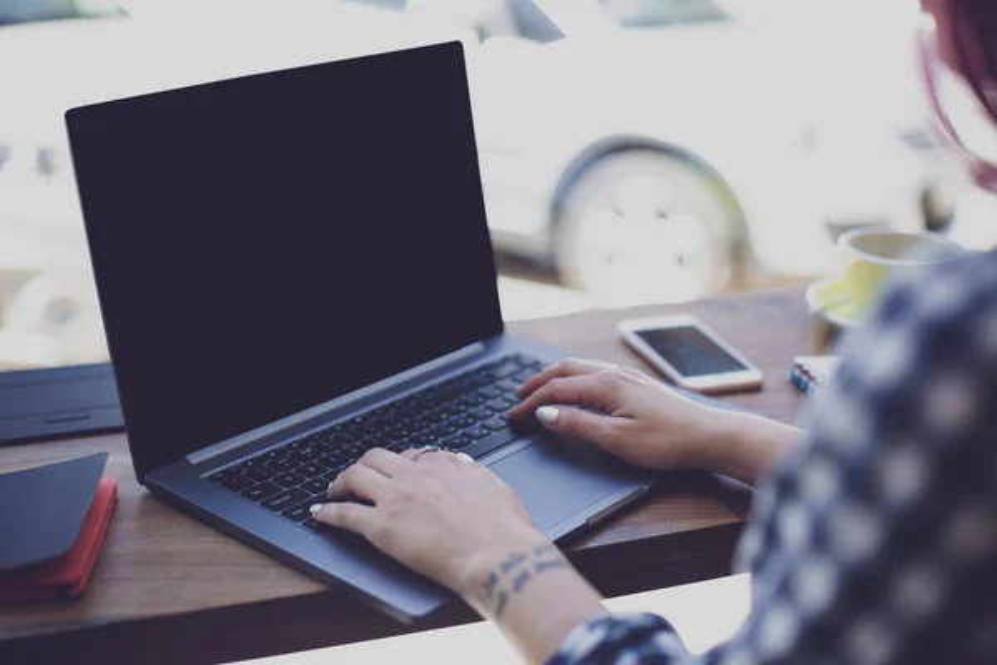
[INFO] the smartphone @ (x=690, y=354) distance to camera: 130 cm
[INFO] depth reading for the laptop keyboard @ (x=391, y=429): 116 cm
